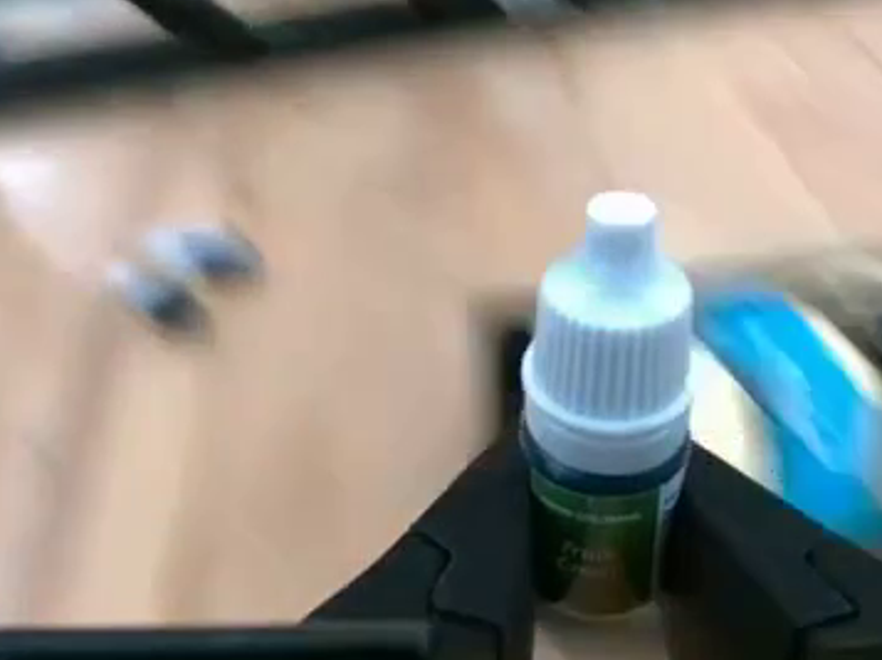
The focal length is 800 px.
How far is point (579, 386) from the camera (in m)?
0.074
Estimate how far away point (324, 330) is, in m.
0.339
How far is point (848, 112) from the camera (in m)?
0.419
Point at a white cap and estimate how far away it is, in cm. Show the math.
Pixel: (609, 357)
Edge pixels: (606, 194), (606, 473)
Apparent size = 473 - 194 = 279 px
Physical size ≈ 2.7 cm
Distance = focal length × physical size / apparent size = 800 × 2.7 / 279 = 7.7 cm
